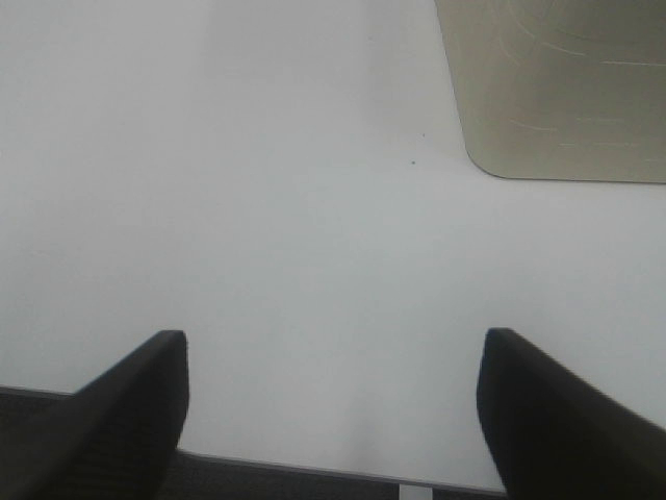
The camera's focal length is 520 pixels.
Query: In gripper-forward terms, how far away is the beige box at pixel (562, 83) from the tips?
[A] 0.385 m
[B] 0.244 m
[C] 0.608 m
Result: B
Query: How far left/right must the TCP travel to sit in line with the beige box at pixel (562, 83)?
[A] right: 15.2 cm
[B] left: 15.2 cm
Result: A
